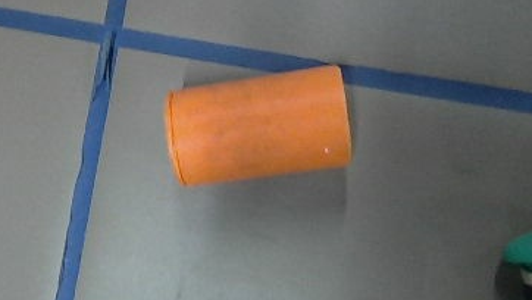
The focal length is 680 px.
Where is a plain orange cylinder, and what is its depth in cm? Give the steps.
Position in the image: (282, 122)
Edge pixels: (166, 138), (347, 114)
Apparent size = √((347 − 166)² + (138 − 114)²) = 183 px
Physical size ≈ 7.9 cm
Distance = focal length × physical size ÷ apparent size = 680 × 7.9 ÷ 183 = 29.4 cm
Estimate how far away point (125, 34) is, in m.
0.351
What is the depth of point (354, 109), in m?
0.335
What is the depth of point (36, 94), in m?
0.358
